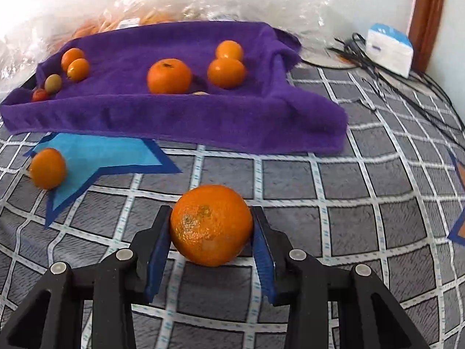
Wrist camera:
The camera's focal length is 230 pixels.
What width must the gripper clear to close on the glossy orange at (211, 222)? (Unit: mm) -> That'd be about 37 millimeters.
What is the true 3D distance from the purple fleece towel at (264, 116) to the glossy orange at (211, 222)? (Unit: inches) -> Around 3 inches.
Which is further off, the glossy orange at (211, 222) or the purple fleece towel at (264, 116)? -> It would be the purple fleece towel.
